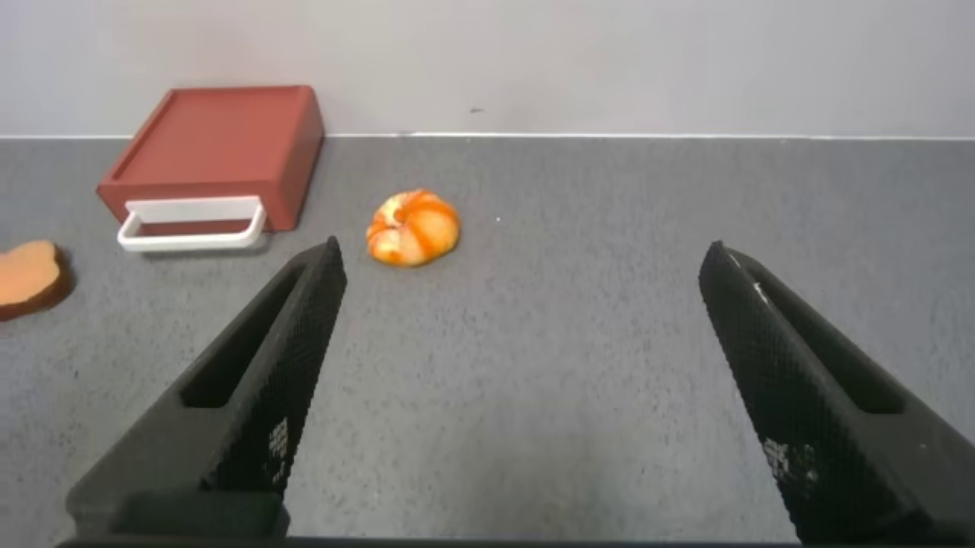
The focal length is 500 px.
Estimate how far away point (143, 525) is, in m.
0.06
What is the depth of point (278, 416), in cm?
8.7
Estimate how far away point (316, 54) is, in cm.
64.5
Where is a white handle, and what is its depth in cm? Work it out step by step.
Position in the image: (188, 210)
Edges: (120, 227), (263, 221)
Apparent size = sqrt((263 - 120)**2 + (227 - 221)**2) = 143 px
Actual size ~ 15.7 cm
Depth = focal length * actual size / apparent size = 500 * 15.7 / 143 = 54.9 cm
